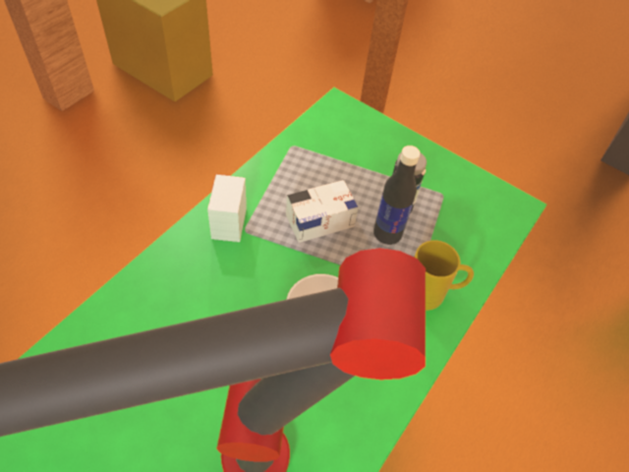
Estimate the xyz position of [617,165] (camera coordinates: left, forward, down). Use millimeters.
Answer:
(-1317, 2463, -306)

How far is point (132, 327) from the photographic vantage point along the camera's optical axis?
1.010 meters

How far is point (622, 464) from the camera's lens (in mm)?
1735

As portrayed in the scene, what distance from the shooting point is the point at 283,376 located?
23.38 inches

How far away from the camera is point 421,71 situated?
2.772 metres

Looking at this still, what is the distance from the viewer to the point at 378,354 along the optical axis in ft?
1.504

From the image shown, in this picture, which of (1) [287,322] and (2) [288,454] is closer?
(1) [287,322]

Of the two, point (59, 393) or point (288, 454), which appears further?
point (288, 454)

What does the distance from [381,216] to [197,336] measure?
0.669 metres

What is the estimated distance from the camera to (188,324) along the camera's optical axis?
19.18 inches

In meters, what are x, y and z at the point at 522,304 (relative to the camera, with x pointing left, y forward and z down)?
(-0.744, 2.046, 0.245)

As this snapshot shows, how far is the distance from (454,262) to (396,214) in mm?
138

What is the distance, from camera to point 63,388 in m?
0.471

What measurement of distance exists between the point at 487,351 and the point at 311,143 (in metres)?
1.050

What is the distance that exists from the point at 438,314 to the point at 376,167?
370mm

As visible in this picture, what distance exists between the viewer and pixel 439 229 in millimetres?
1180

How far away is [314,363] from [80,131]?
2188mm

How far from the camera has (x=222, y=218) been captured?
107.2 centimetres

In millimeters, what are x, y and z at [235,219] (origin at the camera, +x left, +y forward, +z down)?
(144, 1072, -30)

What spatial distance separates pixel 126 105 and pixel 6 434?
7.170 feet
